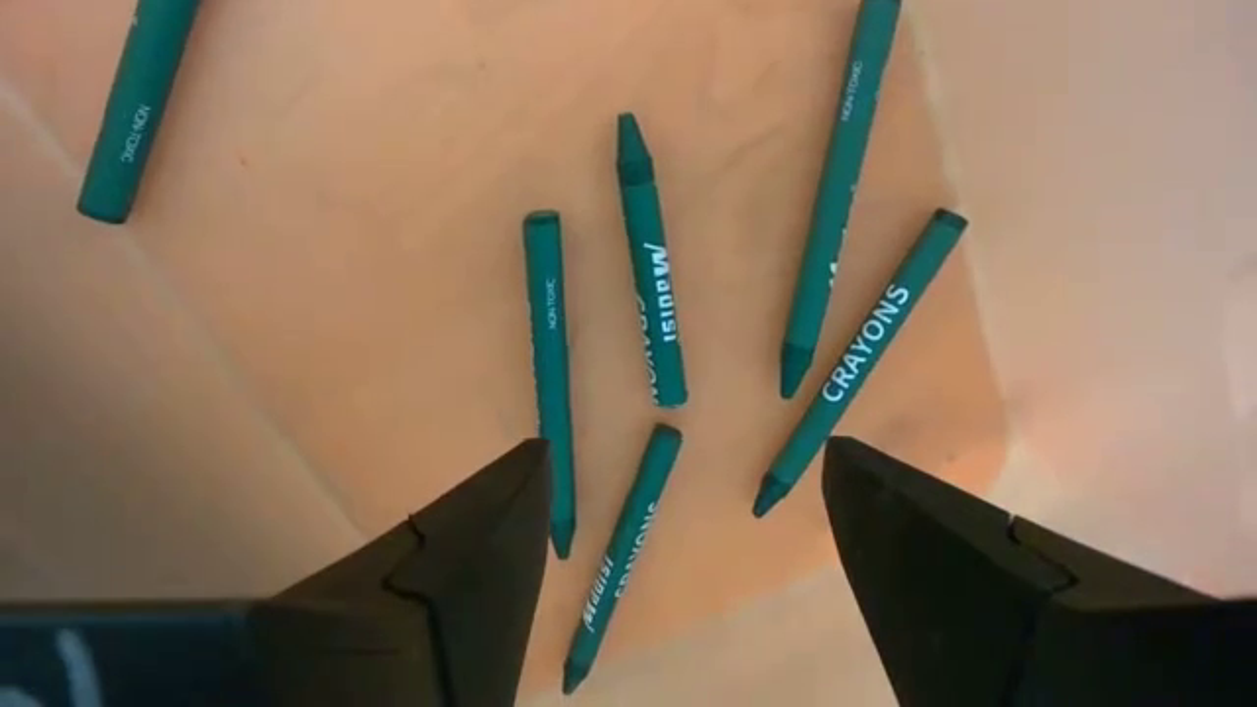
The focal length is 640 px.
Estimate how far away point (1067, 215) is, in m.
0.15
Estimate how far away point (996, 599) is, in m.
0.06
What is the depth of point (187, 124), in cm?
12.3
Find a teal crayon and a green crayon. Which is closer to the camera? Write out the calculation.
Teal crayon: pixel (918, 268), depth ~ 14.4 cm
Green crayon: pixel (154, 55), depth ~ 11.3 cm
Compare the depths: 11.3 < 14.4
Answer: green crayon
